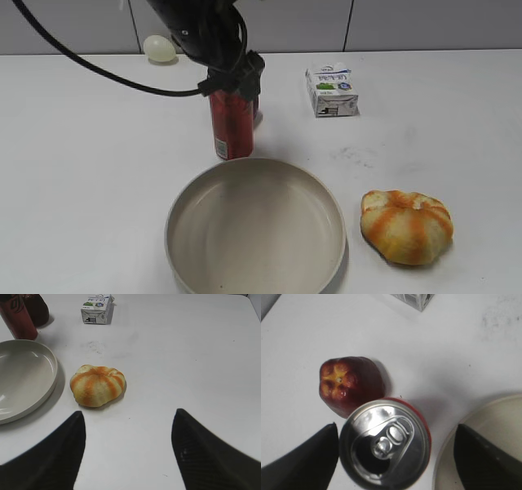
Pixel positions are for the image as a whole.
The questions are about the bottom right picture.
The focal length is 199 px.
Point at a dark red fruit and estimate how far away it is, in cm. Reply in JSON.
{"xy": [351, 385], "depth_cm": 19.0}
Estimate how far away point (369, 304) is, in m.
0.263
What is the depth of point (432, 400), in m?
0.234
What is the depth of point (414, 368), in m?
0.242
